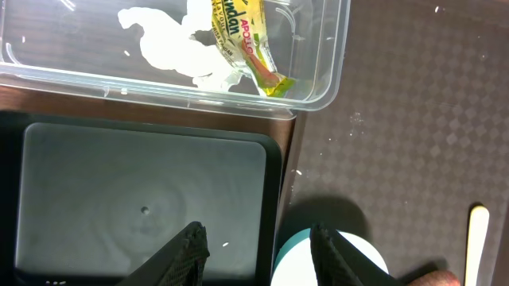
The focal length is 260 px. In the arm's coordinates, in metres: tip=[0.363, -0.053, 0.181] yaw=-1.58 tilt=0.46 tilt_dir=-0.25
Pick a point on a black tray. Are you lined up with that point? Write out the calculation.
Black tray: pixel (43, 133)
Spot straight below the gripper: (235, 172)
Gap right in the image ≈ -0.194 m
Gap up in the image ≈ 0.040 m
Image right, in the arm's axes = (cos(yaw), sin(yaw)) = (cos(-1.58), sin(-1.58)) = (-0.009, -1.000)
Image up, in the arm's axes = (-sin(yaw), cos(yaw)) = (1.000, -0.009)
Move = gap right · image right + gap up · image up = -0.194 · (-0.009, -1.000) + 0.040 · (1.000, -0.009) = (0.042, 0.194) m
Target = tip + move = (0.363, -0.053) + (0.042, 0.194) = (0.405, 0.141) m
Distance to move = √(0.042² + 0.194²) = 0.198 m
Lined up (within 0.02 m)? 0.198 ≥ 0.02, so no
